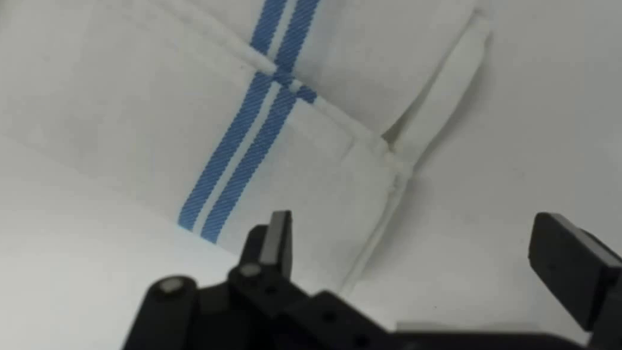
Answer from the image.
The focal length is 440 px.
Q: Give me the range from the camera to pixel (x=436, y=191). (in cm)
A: 22.2
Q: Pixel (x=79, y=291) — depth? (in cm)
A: 28.8
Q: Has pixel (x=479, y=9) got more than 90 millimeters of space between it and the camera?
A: yep
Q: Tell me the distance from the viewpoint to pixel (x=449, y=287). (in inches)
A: 9.2
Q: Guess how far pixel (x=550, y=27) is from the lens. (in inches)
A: 7.6
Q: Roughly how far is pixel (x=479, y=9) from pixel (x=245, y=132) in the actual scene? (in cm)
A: 12.6
